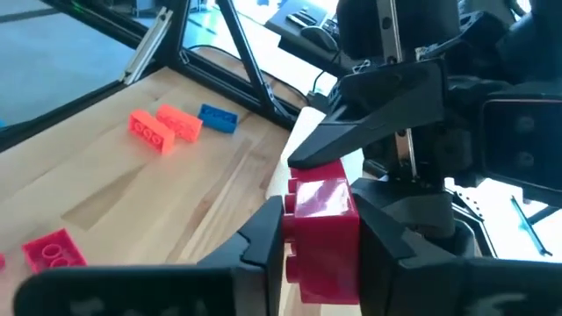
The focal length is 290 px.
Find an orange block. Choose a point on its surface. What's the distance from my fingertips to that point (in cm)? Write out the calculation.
Where the fingertips would meet: pixel (314, 207), depth ~ 10.9 cm
Orange block: pixel (180, 122), depth ~ 42.8 cm
Forward = object depth - fingertip depth = 42.8 - 10.9 = 31.9 cm
Right of the fingertips ~ -17.0 cm
Down from the fingertips ~ -7.3 cm
Straight-line distance = sqrt(forward**2 + right**2 + down**2) = sqrt(31.9**2 + (-17.0)**2 + (-7.3)**2) = 36.9 cm
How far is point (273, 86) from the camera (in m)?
0.683
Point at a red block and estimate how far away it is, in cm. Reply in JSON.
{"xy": [51, 251], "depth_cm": 25.0}
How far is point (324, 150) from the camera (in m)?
0.123
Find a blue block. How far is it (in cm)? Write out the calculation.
Pixel: (219, 118)
Edge pixels: (199, 113), (236, 125)
Size in the image = sqrt((236 - 199)**2 + (125 - 113)**2) = 39 px
Real size ~ 6.3 cm
Depth = focal length * real size / size in the image = 290 * 6.3 / 39 = 46.8 cm
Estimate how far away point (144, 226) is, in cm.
31.9
